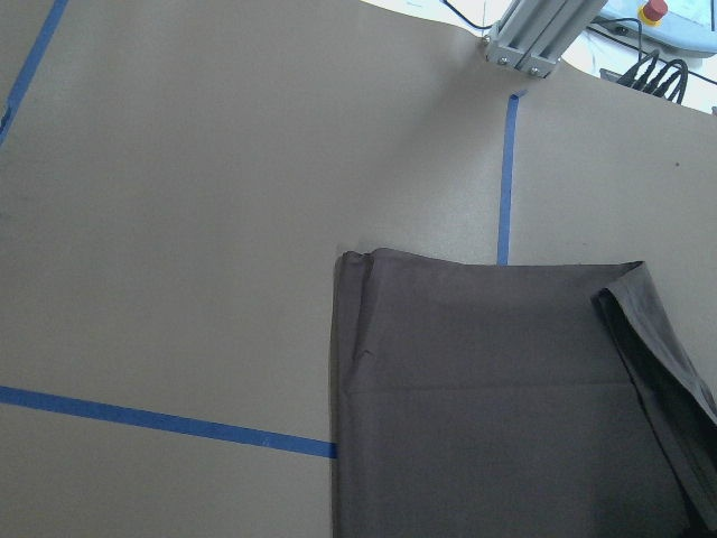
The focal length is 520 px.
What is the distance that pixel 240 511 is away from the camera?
13.22 inches

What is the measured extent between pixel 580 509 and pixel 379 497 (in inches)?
6.15

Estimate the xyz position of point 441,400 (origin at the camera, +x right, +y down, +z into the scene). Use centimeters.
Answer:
(6.2, 9.6, 38.9)

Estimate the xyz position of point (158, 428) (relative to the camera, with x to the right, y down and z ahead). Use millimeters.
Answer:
(-131, 102, 340)

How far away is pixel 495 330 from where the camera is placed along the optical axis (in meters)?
0.418

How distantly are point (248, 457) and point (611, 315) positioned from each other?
0.319 meters

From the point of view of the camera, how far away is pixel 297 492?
34.8 centimetres

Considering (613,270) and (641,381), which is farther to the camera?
(613,270)

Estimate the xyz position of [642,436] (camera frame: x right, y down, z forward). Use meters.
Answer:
(0.228, 0.132, 0.418)

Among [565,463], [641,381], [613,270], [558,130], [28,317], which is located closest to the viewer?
[28,317]

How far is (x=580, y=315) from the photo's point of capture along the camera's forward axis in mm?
441

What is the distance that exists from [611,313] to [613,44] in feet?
1.464

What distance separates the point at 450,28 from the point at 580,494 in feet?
1.409

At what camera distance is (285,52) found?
1.500ft

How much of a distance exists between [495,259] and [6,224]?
369 millimetres

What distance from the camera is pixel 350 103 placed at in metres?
0.456

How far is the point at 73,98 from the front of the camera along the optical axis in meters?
0.398

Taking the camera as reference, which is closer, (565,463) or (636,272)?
(565,463)

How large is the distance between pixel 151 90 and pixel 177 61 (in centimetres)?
3.6

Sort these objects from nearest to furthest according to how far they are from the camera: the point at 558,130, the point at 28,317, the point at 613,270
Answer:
the point at 28,317 < the point at 613,270 < the point at 558,130

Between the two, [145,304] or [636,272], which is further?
[636,272]

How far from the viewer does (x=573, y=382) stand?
419 mm

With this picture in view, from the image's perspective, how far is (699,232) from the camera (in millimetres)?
505
